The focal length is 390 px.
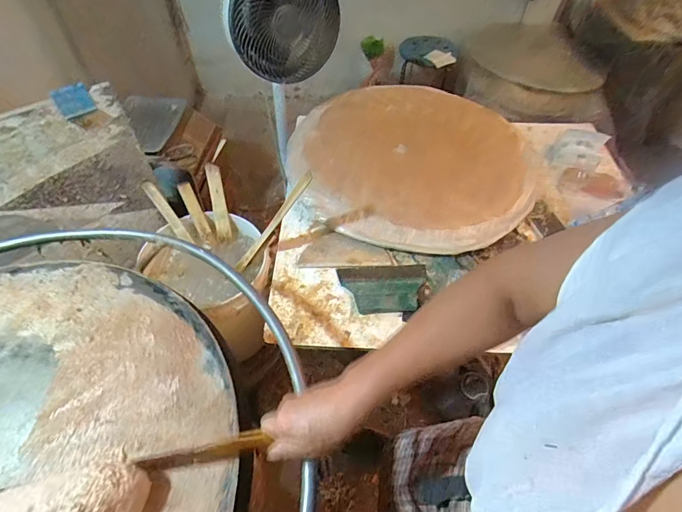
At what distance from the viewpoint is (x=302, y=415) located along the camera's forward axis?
0.423 meters

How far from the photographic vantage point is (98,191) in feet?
3.054

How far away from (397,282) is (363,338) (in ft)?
0.498

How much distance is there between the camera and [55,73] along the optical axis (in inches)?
48.33

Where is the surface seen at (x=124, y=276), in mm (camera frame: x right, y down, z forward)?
(-347, 34, 621)

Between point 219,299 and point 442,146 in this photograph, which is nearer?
point 219,299

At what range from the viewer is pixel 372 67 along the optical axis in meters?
2.207

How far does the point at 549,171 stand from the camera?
1.093 m

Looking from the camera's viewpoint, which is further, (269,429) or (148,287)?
(148,287)

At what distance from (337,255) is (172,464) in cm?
53.2

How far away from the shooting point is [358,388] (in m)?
0.425

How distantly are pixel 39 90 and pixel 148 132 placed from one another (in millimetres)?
308

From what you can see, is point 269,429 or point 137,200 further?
point 137,200

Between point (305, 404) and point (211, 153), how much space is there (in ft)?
4.144

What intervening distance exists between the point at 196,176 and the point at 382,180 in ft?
2.127

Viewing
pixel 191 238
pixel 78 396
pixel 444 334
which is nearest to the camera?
pixel 444 334

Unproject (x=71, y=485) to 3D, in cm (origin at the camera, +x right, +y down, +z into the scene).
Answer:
(-27.6, 23.5, 39.7)

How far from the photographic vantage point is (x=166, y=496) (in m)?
0.438

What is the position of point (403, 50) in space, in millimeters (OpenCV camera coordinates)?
(307, -1001, 1892)

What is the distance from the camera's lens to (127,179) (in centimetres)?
96.5

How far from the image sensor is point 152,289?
610 mm

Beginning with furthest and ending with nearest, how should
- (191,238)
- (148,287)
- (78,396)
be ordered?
(191,238) > (148,287) > (78,396)

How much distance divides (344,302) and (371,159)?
43.1cm
